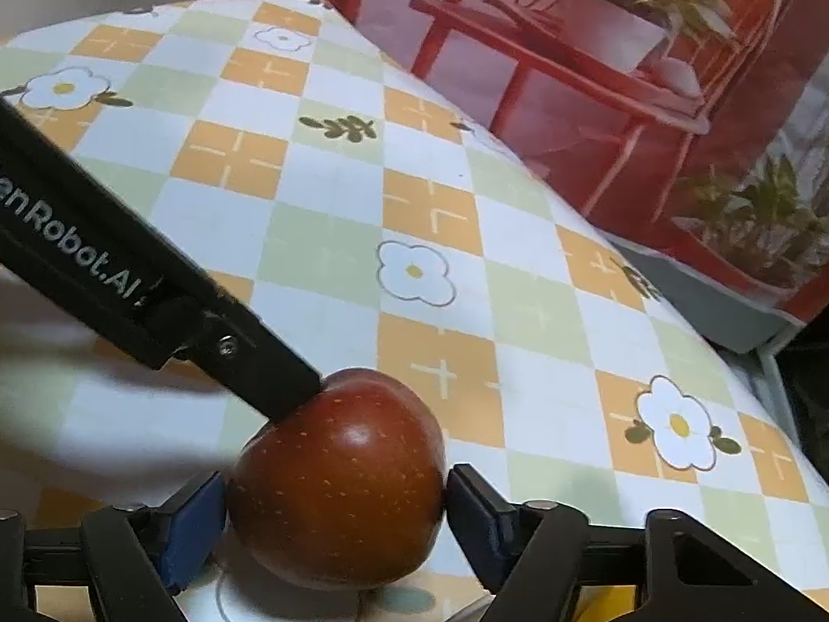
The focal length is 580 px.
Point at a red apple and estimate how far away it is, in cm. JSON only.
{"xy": [337, 488], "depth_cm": 12.2}
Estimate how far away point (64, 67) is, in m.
0.314
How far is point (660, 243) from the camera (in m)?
0.847
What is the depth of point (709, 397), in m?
0.273
